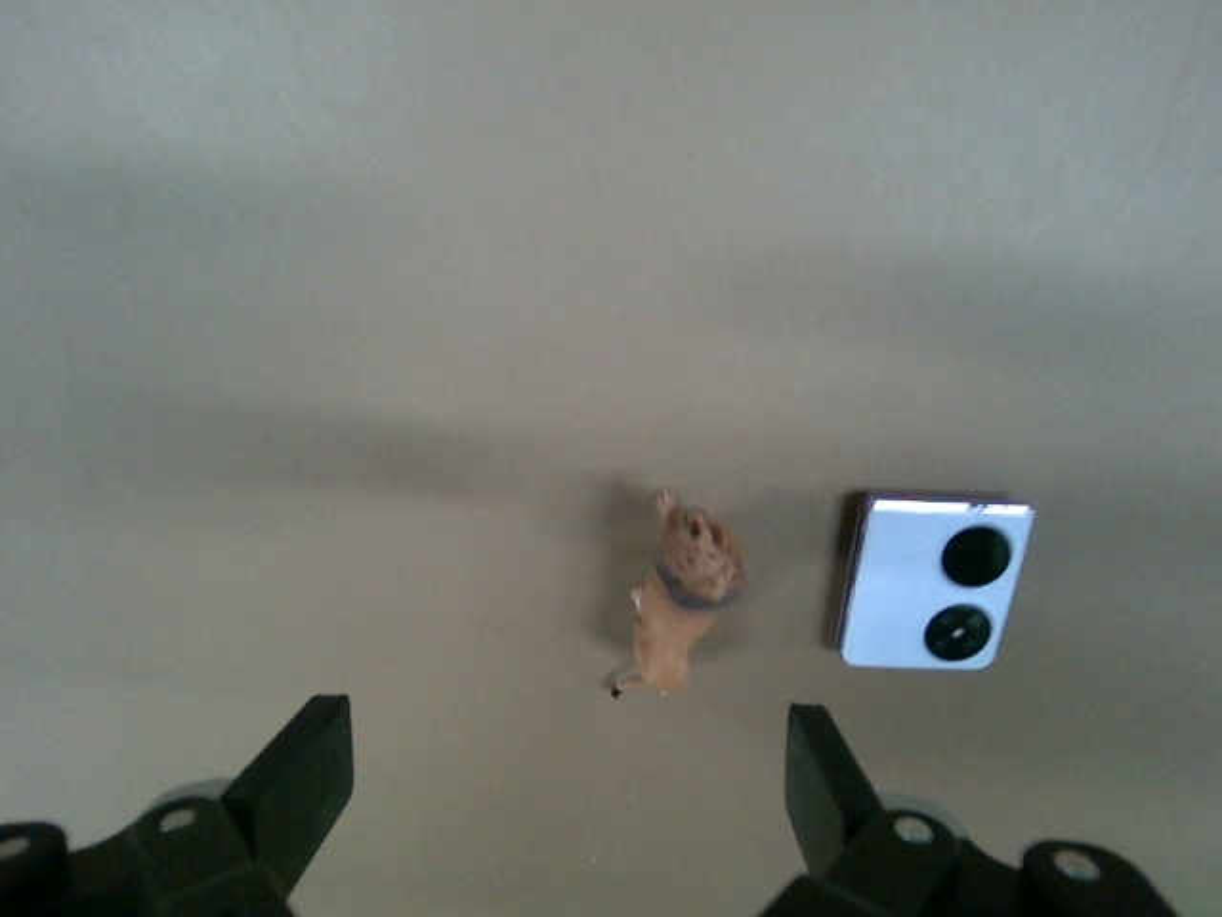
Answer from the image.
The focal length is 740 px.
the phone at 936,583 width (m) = 0.074
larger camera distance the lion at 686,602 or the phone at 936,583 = phone
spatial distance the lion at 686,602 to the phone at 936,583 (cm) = 12.5
